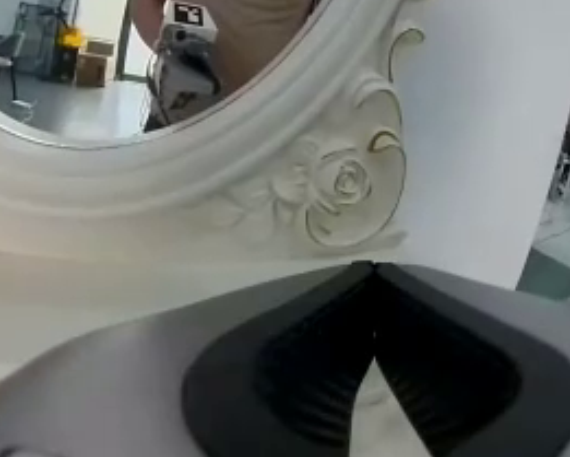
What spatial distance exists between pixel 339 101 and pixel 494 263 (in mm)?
563

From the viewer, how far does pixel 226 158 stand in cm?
27.0

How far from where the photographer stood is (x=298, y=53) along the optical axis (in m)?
0.248

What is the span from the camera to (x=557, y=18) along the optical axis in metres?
0.391

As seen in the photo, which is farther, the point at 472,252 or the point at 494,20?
the point at 472,252

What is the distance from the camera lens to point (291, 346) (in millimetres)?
77

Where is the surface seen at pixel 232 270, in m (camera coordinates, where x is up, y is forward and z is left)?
(-0.040, 0.340, 0.050)

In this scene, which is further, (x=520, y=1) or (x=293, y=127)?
(x=520, y=1)

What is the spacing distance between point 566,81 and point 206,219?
0.730 m

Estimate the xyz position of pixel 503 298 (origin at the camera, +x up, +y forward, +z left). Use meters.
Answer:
(-0.021, 0.074, -0.052)

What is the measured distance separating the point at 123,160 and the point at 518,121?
22.90 inches

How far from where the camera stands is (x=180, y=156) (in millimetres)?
260

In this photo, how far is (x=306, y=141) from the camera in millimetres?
296

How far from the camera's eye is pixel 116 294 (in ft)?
0.931

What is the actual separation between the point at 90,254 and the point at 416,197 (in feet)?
1.237

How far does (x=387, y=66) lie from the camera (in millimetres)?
280

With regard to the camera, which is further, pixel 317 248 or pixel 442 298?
pixel 317 248

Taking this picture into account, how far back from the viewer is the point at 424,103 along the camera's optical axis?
0.362 metres

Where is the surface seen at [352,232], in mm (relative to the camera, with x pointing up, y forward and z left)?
(-6, 366, -72)

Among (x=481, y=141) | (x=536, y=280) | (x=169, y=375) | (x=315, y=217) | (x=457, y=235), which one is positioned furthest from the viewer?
(x=536, y=280)

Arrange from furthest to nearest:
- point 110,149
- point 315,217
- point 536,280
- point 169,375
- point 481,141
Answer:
1. point 536,280
2. point 481,141
3. point 315,217
4. point 110,149
5. point 169,375

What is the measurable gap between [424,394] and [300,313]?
41mm

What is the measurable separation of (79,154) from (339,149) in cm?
21.9
